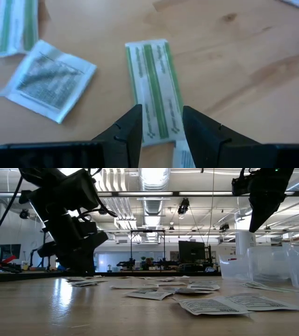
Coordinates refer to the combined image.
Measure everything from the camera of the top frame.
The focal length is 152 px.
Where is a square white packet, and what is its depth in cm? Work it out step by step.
Location: (49, 81)
Endpoints: (19, 66), (80, 96)
Span in the image = sqrt((80 - 19)^2 + (96 - 66)^2) = 68 px
Actual span: about 5.8 cm
Depth = focal length * actual span / span in the image = 152 * 5.8 / 68 = 13.0 cm
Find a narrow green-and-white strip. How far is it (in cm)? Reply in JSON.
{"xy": [154, 88], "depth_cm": 13.1}
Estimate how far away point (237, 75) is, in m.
0.141
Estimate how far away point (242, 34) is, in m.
0.153
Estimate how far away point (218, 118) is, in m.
0.129
